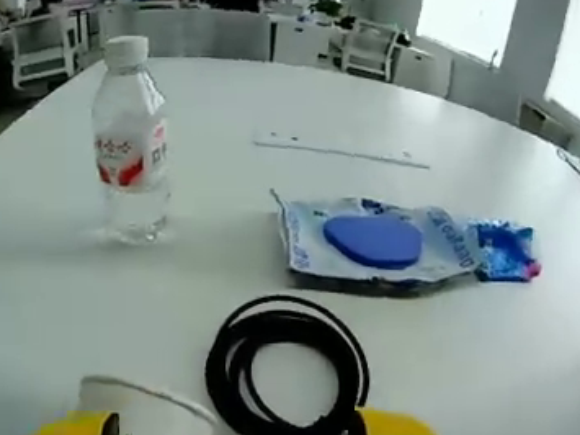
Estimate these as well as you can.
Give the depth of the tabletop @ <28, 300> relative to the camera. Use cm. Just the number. 21.2
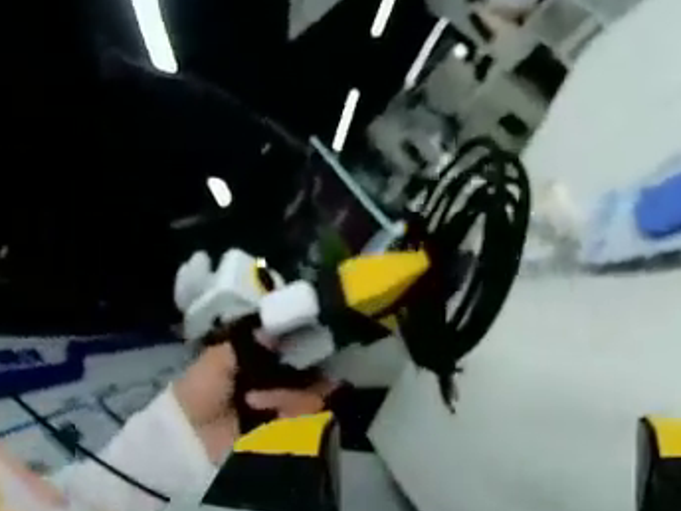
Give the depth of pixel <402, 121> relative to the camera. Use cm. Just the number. 469.8
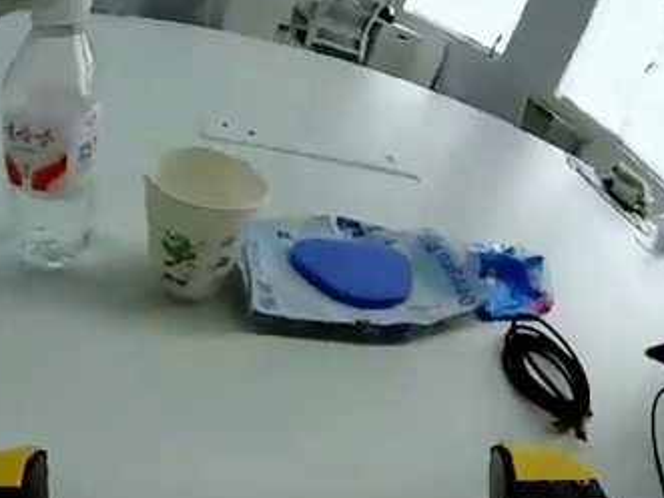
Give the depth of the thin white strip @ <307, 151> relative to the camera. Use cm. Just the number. 49.9
